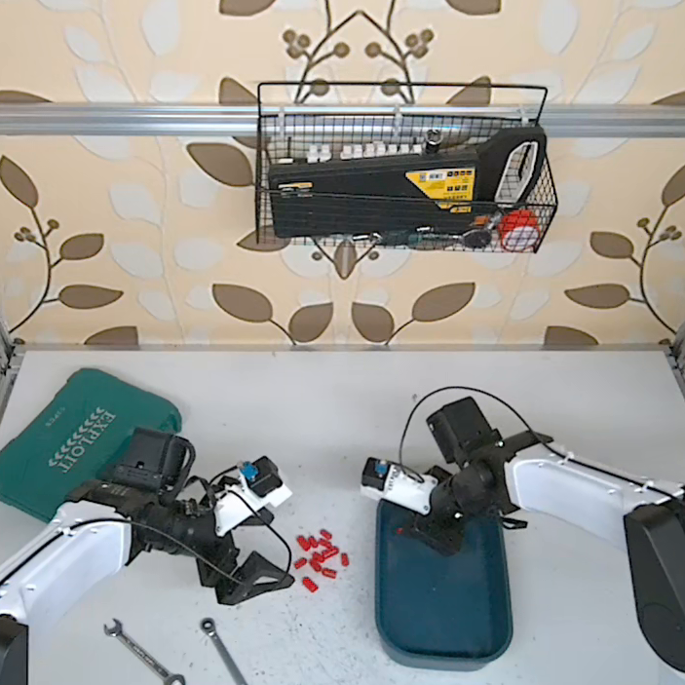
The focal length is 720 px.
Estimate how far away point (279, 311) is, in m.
1.212
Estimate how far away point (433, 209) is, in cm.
86.4
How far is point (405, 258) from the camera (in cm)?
112.2
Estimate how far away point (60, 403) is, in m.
1.095
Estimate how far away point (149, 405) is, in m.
1.098
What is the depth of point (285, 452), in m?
1.074
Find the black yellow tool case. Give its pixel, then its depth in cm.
(447, 188), 84.9 cm
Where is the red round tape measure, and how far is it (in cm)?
(518, 228), 87.8 cm
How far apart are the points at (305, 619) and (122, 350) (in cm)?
59.5
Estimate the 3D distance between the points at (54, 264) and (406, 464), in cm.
65.5
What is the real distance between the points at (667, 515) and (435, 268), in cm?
67.8
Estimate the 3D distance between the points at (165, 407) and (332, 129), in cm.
46.4
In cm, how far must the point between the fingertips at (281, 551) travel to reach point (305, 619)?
13.5
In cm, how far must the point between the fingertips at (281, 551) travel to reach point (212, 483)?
14.3
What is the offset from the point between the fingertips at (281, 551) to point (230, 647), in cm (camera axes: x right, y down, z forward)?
-6.5, 13.1, 5.8
